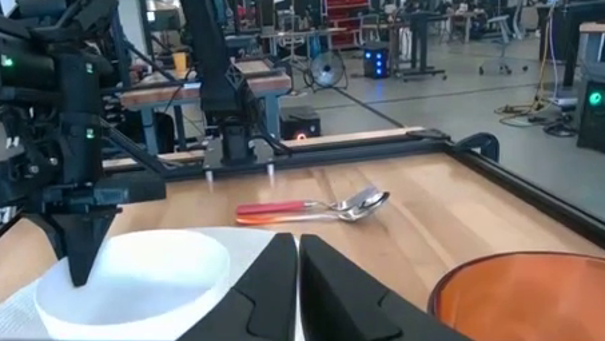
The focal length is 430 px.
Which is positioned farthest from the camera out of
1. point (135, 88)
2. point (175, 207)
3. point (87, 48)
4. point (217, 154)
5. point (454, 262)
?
point (135, 88)

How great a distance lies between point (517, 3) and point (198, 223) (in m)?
5.202

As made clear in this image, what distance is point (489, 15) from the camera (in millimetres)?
4858

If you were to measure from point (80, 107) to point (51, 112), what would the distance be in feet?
0.078

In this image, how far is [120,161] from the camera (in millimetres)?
810

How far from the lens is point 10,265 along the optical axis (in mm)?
491

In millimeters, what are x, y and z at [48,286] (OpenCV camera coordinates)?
(-216, 99, 344)

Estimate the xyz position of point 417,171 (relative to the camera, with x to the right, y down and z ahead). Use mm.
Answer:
(182, 3, 721)

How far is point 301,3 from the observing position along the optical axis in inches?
179.52

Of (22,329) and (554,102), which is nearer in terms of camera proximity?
(22,329)

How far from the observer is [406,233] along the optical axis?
1.705ft

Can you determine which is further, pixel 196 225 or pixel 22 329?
pixel 196 225

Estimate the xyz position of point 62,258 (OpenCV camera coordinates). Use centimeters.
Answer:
(-21.7, 7.9, 36.7)

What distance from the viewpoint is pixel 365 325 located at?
6.4 cm

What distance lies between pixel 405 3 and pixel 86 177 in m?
4.861

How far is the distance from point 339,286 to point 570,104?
420.6 cm

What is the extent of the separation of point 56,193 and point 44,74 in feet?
0.324

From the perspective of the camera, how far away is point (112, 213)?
369 mm

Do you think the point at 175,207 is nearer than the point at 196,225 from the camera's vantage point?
No

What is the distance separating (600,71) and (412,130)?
9.562 ft

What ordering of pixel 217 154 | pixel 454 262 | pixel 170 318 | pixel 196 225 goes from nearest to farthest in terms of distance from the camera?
pixel 170 318 < pixel 454 262 < pixel 196 225 < pixel 217 154

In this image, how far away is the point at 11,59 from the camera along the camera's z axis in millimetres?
309

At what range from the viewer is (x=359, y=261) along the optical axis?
465 mm
